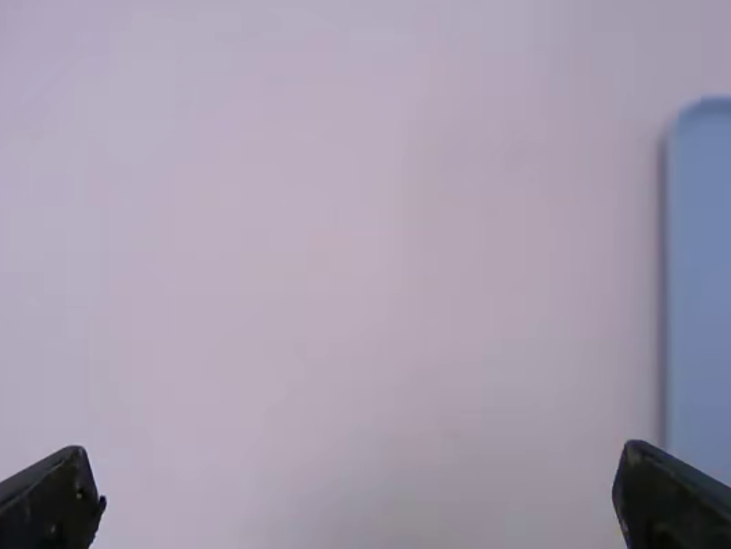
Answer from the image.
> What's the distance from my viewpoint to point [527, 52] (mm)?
330
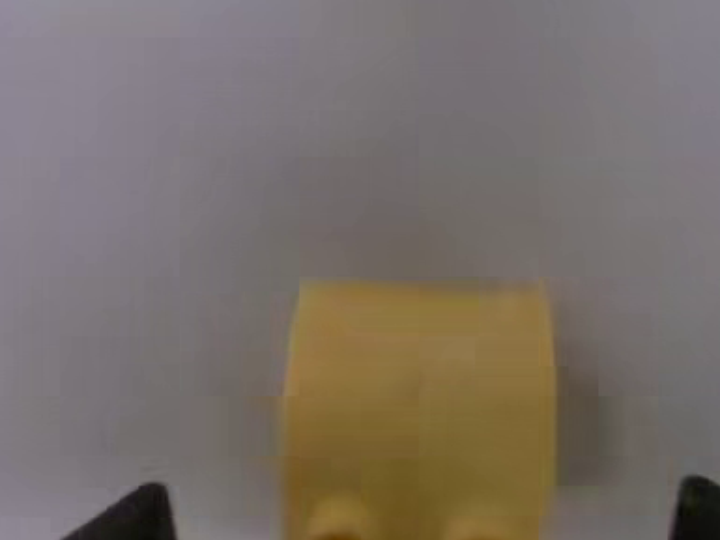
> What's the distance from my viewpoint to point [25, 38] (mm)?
90
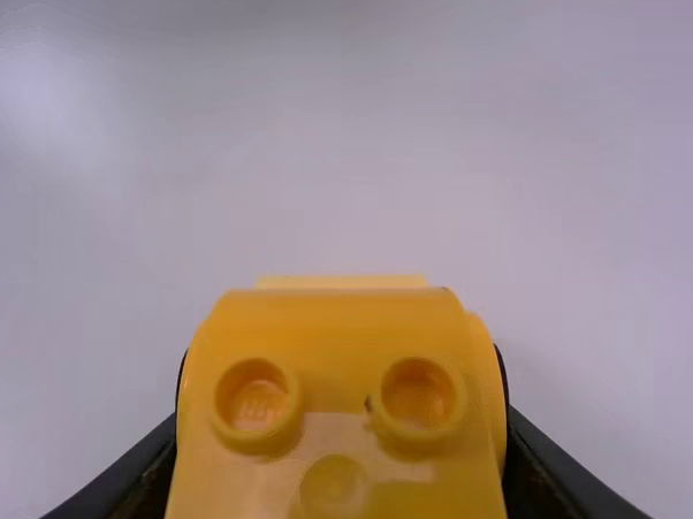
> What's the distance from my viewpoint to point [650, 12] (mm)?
206
